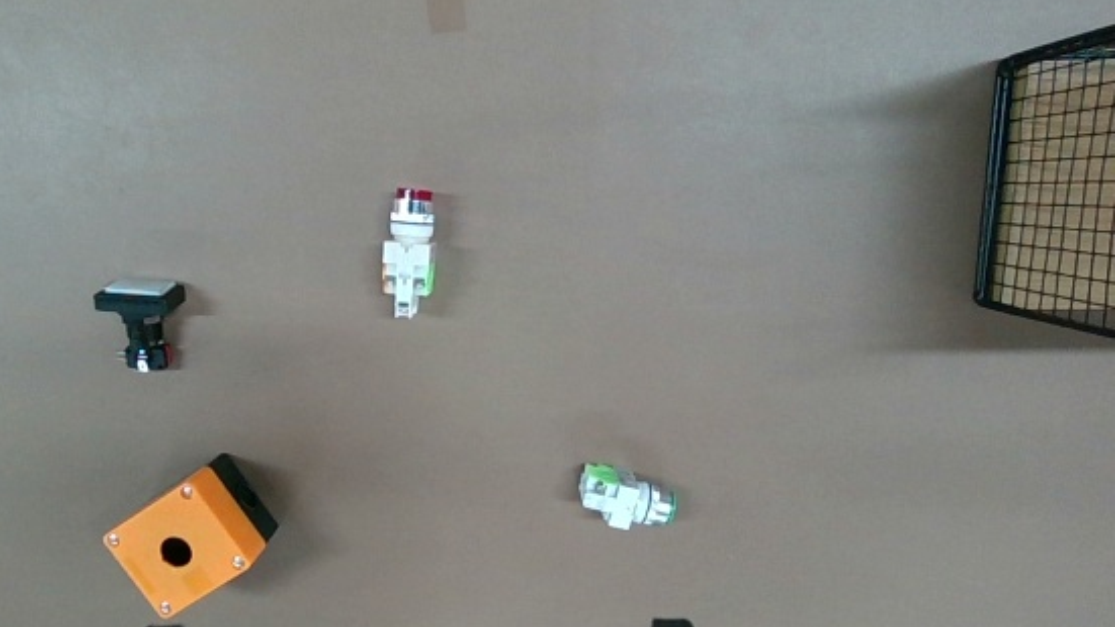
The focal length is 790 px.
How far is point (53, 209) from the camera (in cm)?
54.6
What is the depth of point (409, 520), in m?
0.58
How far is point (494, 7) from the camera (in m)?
0.50
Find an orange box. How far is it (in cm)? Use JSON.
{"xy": [199, 536], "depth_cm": 51.8}
